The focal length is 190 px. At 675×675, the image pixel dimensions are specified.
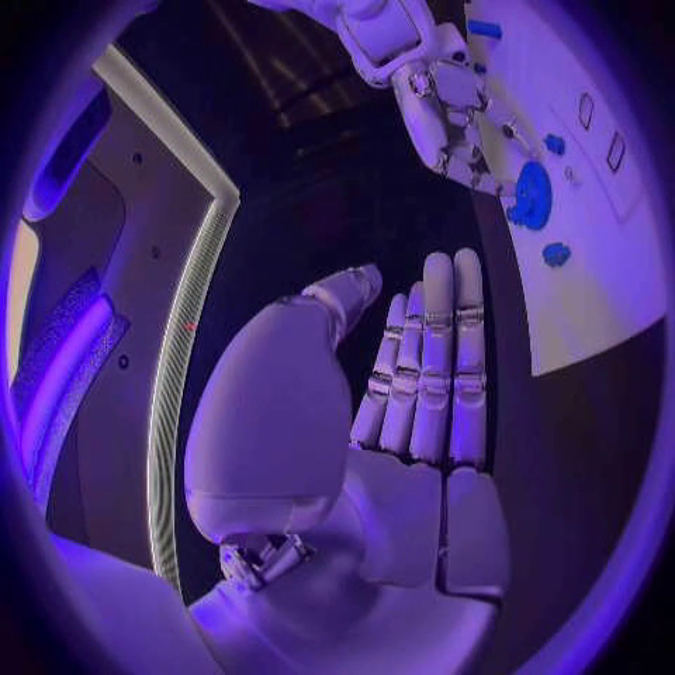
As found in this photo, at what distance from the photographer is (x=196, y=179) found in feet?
4.430

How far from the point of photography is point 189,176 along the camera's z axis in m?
1.281

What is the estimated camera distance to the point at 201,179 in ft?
4.559

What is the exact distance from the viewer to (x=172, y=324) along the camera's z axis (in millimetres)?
1169
